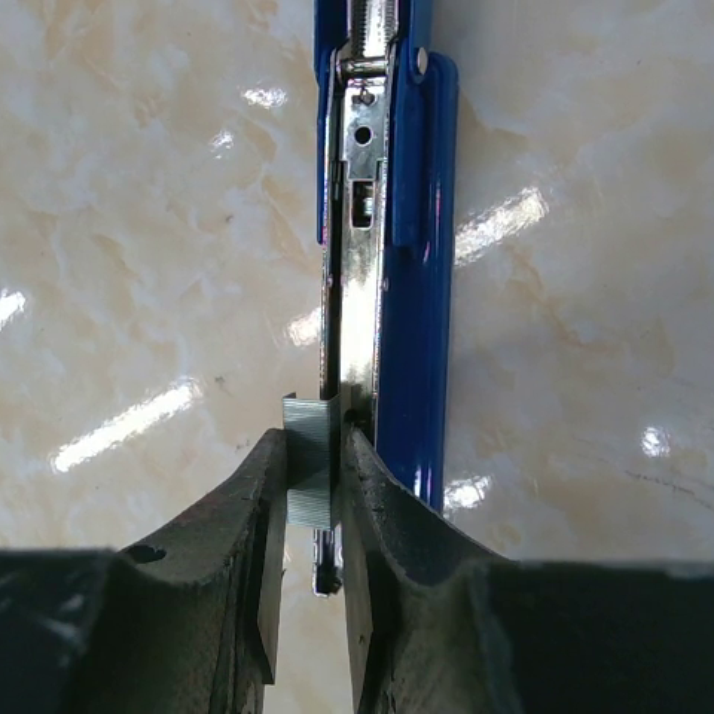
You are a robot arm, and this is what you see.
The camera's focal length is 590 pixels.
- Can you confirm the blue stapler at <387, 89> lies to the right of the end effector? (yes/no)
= Yes.
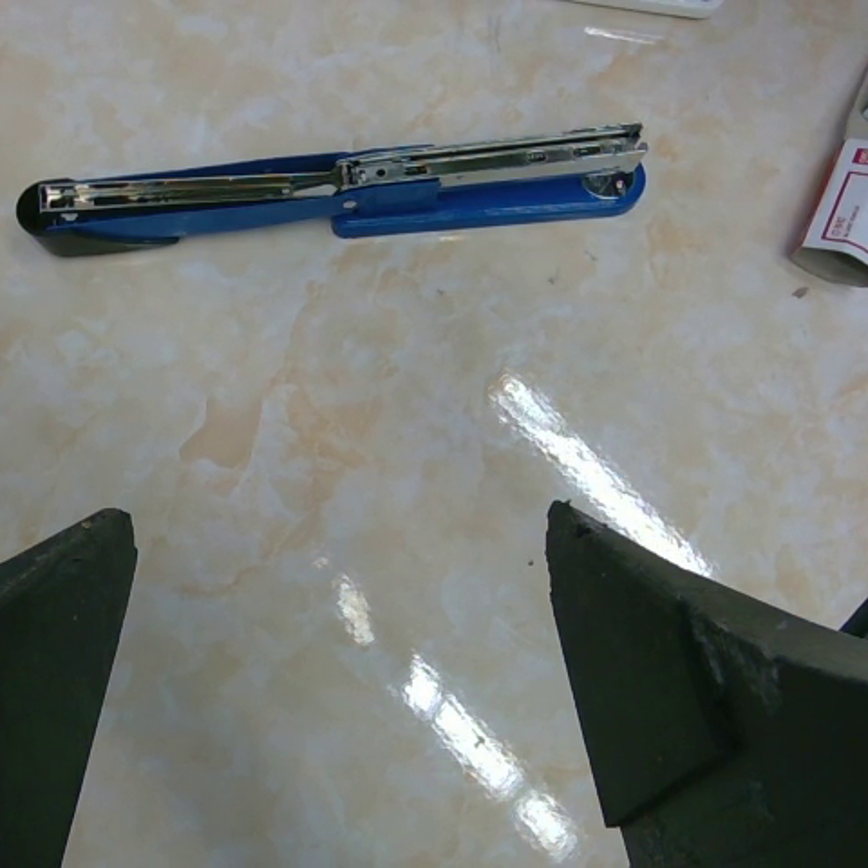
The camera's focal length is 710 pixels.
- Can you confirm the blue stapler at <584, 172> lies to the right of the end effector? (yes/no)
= Yes.
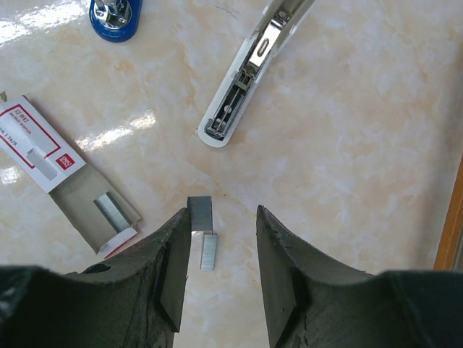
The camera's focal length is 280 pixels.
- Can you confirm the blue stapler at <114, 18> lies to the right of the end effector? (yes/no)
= No.
